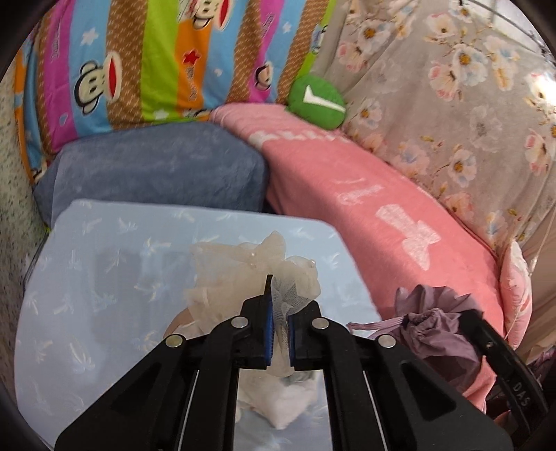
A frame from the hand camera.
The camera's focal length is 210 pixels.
How far away from the viewer does the spot at pixel [249, 226] sit?

Somewhere near 430mm.

Estimate the distance from the camera to the spot at pixel [214, 95].

About 766mm from the camera.

What's the range from the camera to the spot at pixel [327, 136]?

The camera is 947mm from the spot at pixel [327, 136].

Measure the spot at pixel [315, 126] to the spot at pixel [327, 136], straight line.

My estimate is 158mm.

From the camera, how far is the spot at pixel [288, 79]?

Maybe 949mm.

